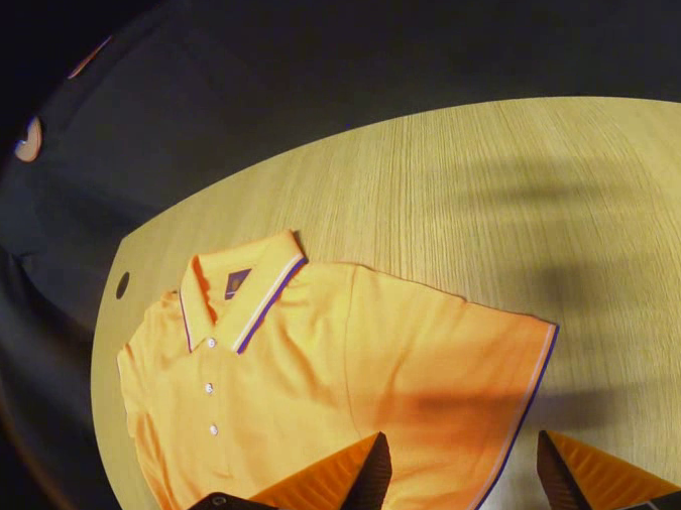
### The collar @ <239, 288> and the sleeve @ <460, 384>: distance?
21.0 cm

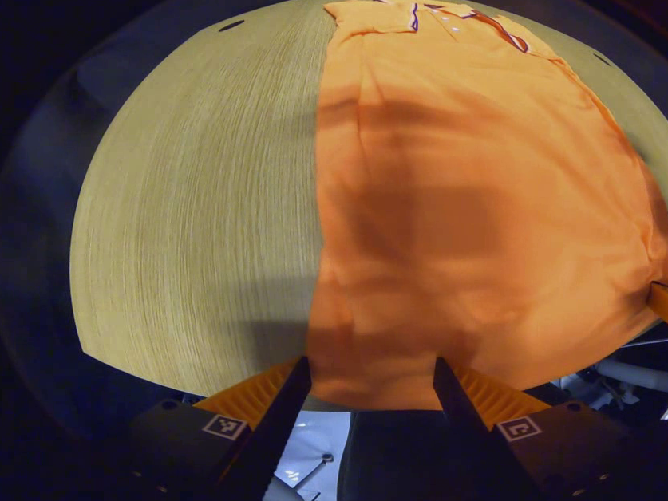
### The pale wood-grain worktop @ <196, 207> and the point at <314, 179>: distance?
9.0 cm

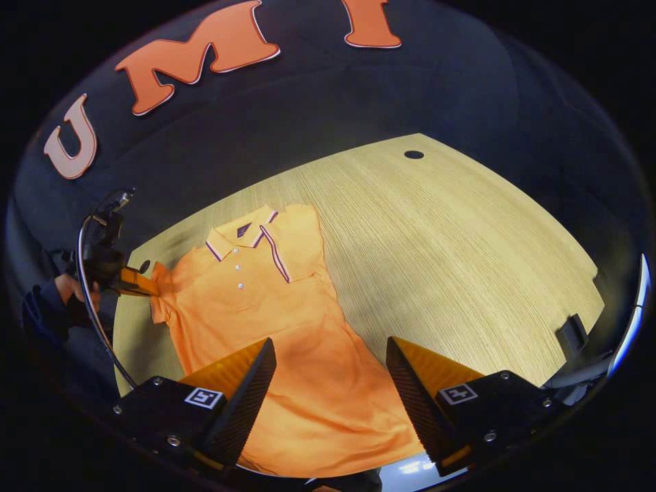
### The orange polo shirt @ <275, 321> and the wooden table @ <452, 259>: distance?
27.4 cm

